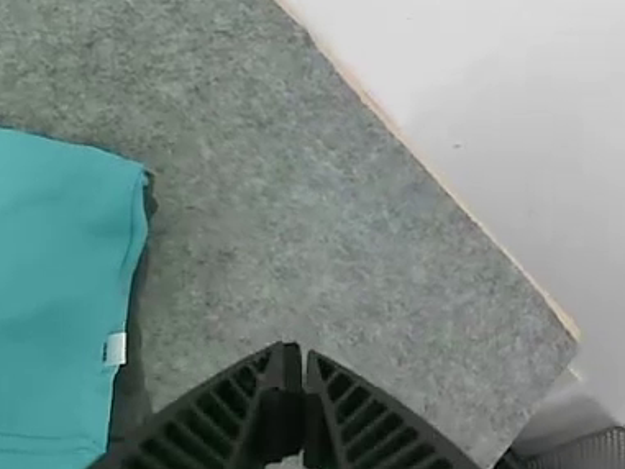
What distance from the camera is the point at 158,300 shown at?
1.331 feet

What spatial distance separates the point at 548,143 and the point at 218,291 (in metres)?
0.478

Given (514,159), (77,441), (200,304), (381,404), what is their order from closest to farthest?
(381,404) < (77,441) < (200,304) < (514,159)

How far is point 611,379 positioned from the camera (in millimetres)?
916

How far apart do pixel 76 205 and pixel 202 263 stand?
0.323 feet

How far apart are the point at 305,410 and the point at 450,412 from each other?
1.128 feet

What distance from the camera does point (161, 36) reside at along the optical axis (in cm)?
48.3

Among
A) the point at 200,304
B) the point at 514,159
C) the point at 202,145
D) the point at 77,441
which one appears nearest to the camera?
the point at 77,441

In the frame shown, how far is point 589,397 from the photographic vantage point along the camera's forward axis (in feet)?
3.143

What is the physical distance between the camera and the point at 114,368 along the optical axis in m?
0.330

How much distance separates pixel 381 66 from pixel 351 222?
0.396m

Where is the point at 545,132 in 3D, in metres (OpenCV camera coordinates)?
(0.243, -0.107, 0.763)

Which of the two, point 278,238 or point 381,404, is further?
point 278,238

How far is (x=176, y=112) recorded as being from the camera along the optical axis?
46.2 centimetres

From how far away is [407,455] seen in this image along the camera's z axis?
9.9 centimetres

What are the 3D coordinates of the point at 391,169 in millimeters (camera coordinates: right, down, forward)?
(55, -45, 510)

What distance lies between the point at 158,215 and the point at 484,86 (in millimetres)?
461

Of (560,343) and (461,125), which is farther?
(461,125)

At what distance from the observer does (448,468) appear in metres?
0.097

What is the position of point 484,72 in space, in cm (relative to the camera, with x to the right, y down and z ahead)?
(17.9, -16.8, 76.2)

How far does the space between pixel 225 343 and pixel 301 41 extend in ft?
0.766

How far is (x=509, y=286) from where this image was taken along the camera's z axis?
0.505 metres

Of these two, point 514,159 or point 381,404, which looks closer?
point 381,404
